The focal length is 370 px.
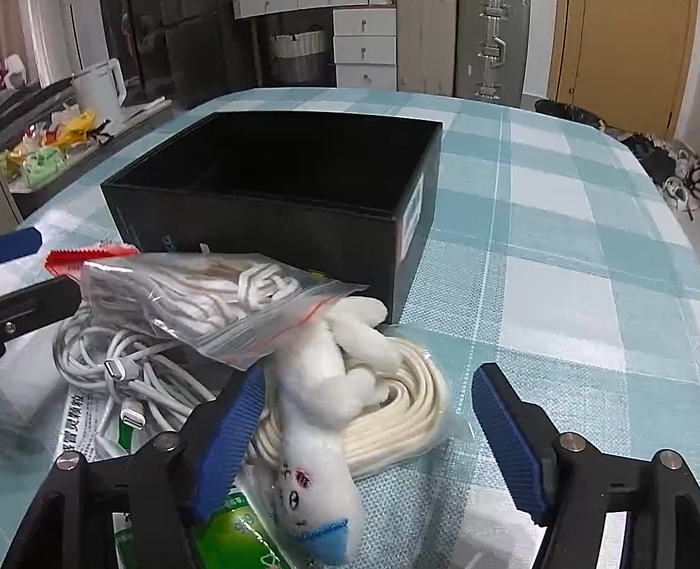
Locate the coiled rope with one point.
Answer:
(398, 401)

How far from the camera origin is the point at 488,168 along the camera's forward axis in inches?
12.47

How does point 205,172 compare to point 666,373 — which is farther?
point 205,172

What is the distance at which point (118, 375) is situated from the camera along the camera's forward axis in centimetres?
11.8

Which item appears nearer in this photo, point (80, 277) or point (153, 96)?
point (80, 277)

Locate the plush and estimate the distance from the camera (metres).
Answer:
[317,412], 0.106 metres

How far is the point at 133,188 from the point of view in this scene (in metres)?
0.165

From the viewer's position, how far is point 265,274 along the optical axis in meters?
0.125

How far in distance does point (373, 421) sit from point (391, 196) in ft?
0.530

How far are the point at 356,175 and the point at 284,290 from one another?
0.482ft

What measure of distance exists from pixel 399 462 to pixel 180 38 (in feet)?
8.643

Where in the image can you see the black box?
(284, 196)

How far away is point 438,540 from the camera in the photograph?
109 mm

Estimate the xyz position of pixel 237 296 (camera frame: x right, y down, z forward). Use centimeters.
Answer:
(-3.6, 0.4, 11.3)

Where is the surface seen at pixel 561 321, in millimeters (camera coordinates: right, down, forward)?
(117, 21, 180)

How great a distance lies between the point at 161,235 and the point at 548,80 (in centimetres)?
234.6

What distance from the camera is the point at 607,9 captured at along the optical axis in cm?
124.9

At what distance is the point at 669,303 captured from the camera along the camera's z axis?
17.9 centimetres

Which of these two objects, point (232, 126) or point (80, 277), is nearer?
point (80, 277)

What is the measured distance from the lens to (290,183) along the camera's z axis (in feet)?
0.878
